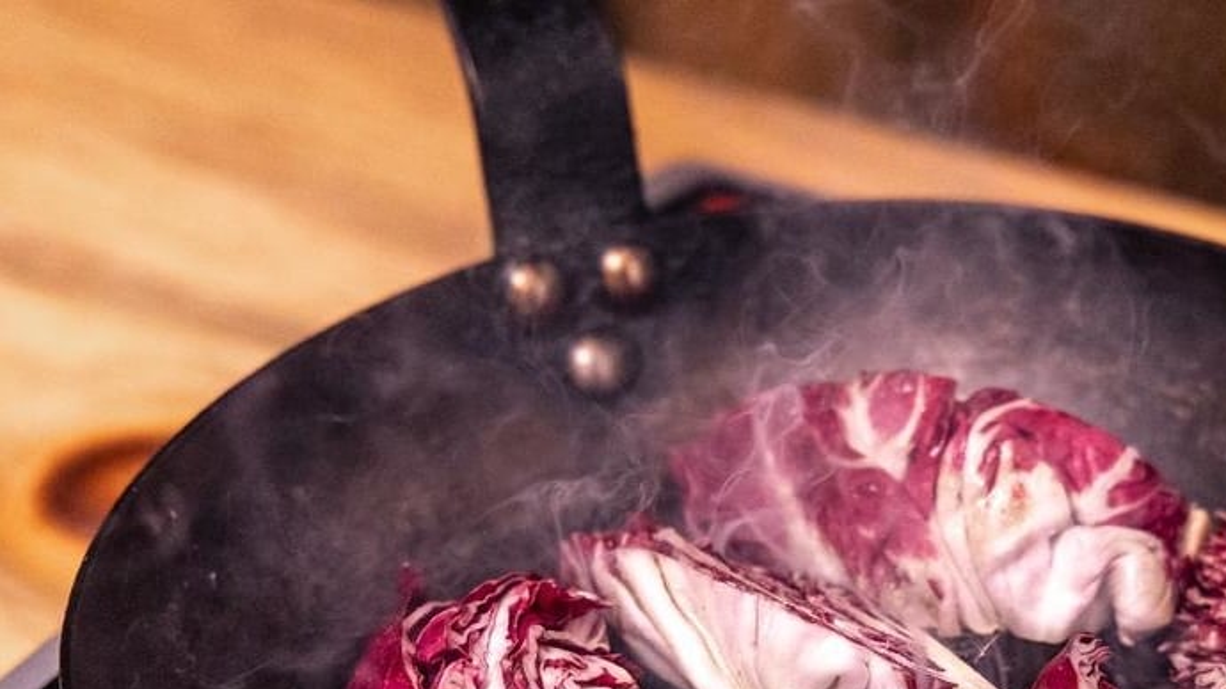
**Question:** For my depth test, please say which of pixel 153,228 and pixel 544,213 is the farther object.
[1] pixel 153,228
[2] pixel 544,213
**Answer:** 1

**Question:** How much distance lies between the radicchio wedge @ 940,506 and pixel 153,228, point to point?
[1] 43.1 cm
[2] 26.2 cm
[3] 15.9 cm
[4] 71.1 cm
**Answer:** 2

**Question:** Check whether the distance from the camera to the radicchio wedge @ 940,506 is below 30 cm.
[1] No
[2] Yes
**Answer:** 1

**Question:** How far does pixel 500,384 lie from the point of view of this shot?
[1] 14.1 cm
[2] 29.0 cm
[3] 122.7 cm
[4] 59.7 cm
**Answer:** 4

